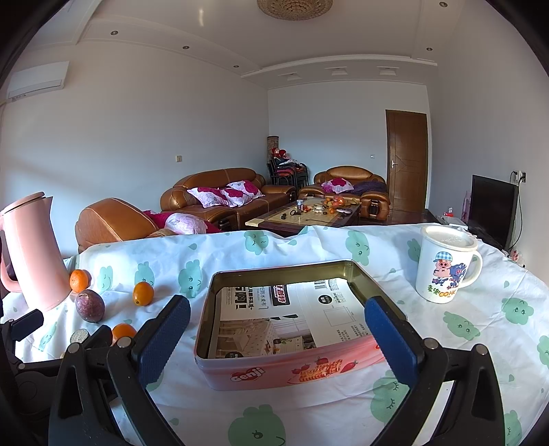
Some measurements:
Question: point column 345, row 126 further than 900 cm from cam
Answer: Nope

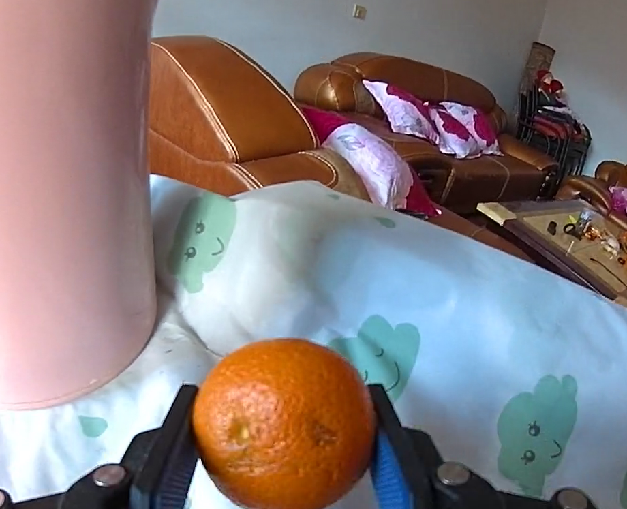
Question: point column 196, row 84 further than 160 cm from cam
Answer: Nope

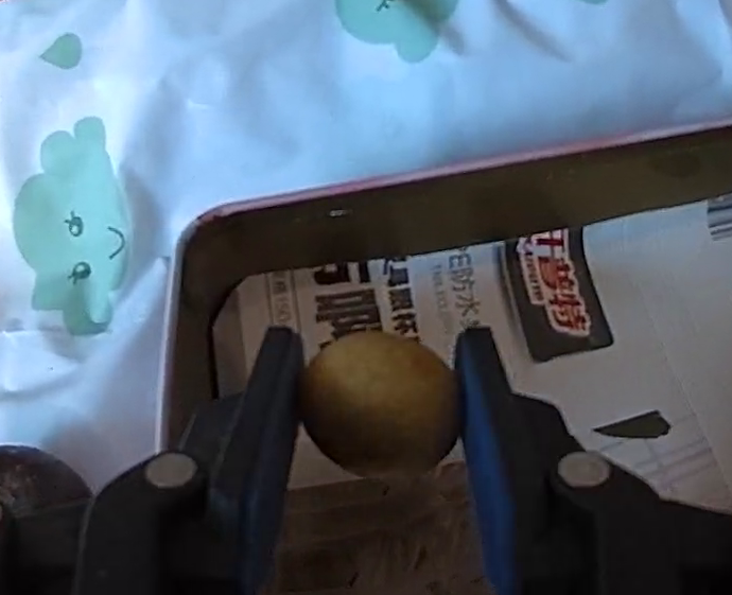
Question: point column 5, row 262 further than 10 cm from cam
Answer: Yep

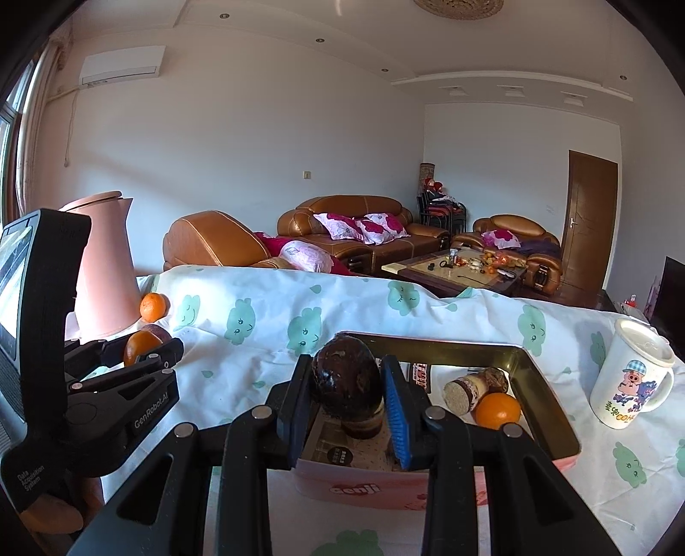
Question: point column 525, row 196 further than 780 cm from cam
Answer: Nope

